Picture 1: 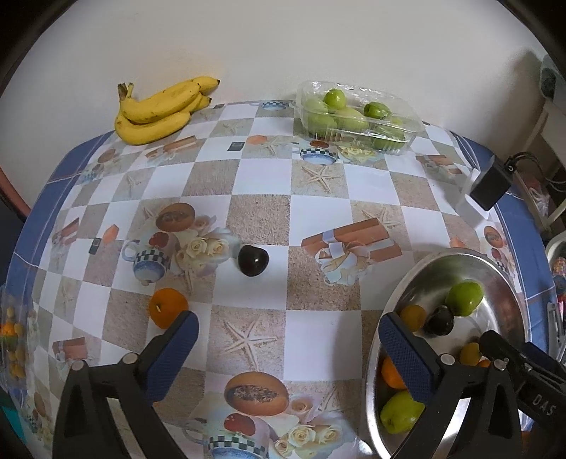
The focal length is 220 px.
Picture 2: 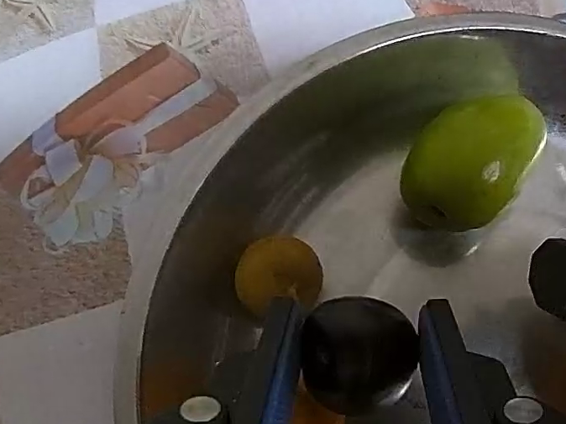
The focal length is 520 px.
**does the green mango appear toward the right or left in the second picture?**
Right

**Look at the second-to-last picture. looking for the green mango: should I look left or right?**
Right

